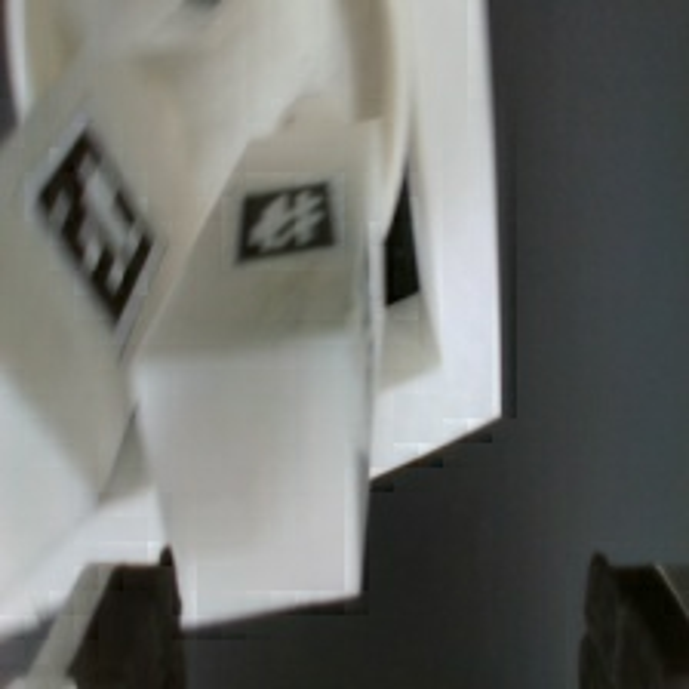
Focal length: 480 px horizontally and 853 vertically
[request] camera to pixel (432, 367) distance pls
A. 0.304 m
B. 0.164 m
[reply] B
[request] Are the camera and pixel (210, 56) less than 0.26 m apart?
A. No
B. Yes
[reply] B
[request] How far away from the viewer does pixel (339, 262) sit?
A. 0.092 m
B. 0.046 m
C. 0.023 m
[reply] A
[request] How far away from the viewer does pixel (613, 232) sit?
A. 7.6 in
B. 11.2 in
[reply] A
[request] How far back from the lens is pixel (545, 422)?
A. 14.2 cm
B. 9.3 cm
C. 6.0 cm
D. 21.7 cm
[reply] D
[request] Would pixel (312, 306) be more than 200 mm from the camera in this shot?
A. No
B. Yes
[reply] A
